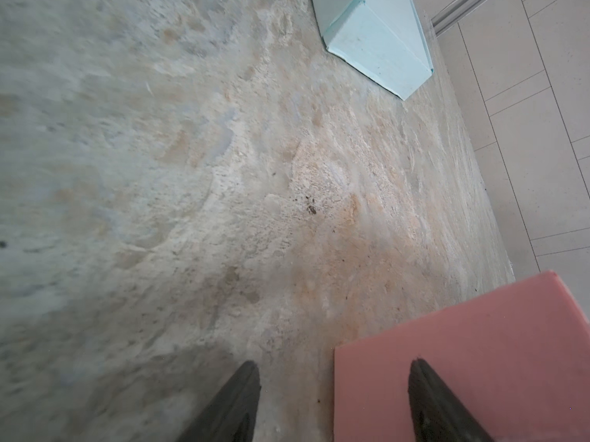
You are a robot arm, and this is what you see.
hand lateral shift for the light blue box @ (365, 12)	2.7 cm right
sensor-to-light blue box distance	19.6 cm
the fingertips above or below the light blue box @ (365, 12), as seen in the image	Below
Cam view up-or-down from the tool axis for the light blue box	Up
